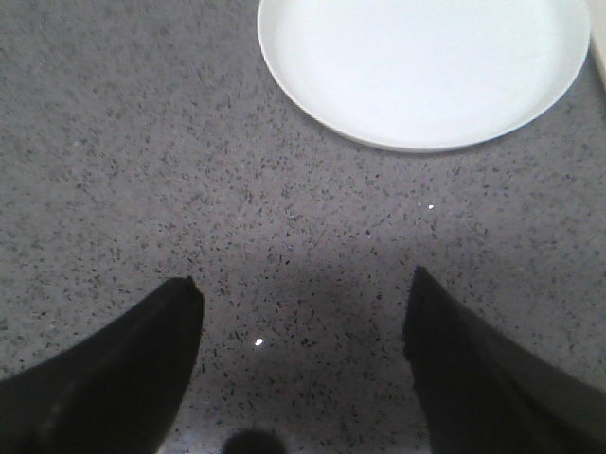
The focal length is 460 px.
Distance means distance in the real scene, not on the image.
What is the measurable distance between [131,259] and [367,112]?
151mm

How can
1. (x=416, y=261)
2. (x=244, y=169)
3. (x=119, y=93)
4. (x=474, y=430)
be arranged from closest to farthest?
(x=474, y=430) < (x=416, y=261) < (x=244, y=169) < (x=119, y=93)

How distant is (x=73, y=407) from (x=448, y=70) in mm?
259

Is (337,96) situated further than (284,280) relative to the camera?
Yes

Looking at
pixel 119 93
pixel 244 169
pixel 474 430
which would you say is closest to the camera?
pixel 474 430

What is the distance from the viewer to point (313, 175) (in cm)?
25.2

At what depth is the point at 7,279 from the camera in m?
0.24

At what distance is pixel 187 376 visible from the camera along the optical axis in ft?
0.35

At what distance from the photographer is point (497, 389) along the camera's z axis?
7.5cm

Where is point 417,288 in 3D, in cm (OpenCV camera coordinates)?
(2.7, 2.0, 11.1)

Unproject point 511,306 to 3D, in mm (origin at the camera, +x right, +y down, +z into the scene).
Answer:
(96, 47, 216)

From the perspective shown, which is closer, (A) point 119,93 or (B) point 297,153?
(B) point 297,153

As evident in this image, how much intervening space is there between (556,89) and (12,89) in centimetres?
31.5

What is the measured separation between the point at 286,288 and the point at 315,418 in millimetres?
59

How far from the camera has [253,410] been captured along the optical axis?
0.684 feet

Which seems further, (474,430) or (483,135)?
(483,135)

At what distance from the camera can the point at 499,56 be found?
27.2cm

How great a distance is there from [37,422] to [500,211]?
221 millimetres

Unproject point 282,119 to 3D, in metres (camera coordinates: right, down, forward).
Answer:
(-0.012, -0.050, 0.268)

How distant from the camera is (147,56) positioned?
0.29m

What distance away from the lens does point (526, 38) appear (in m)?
0.28

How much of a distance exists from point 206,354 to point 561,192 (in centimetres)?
19.2

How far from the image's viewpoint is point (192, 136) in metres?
0.27
